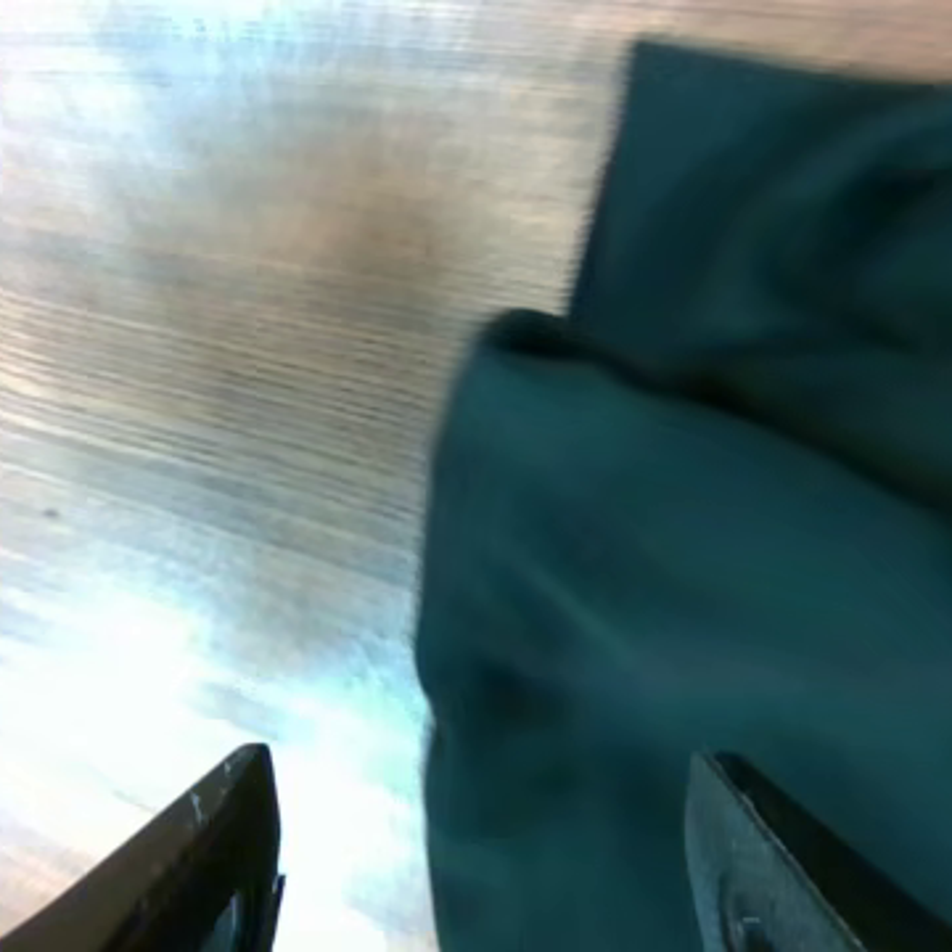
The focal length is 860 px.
Measure how far the black fabric @ 895,501 is from the gripper's fingertips.
A) 2.3 inches B) 4.6 inches C) 9.1 inches
Answer: B
